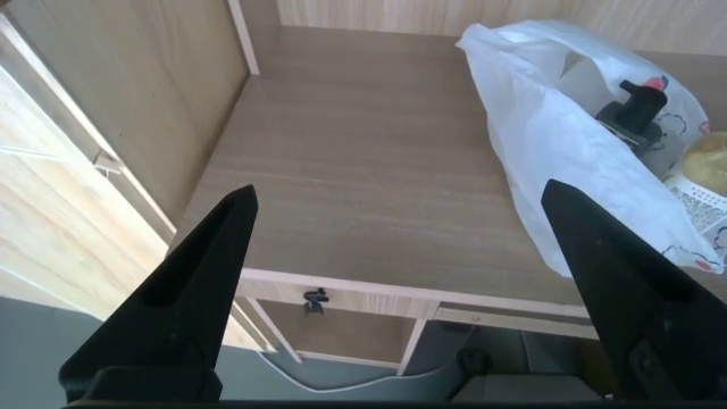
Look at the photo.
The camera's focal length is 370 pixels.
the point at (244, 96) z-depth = 0.566m
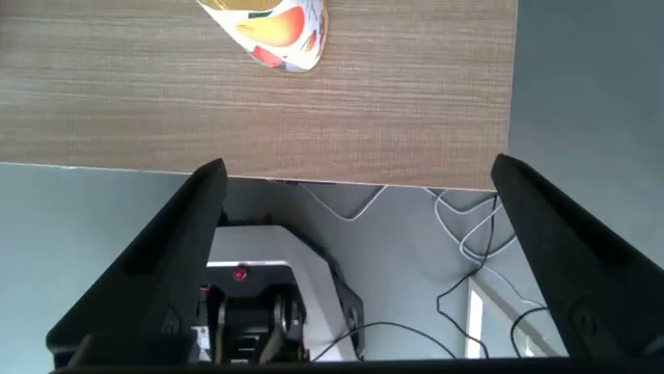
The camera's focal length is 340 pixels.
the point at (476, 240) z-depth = 0.974m
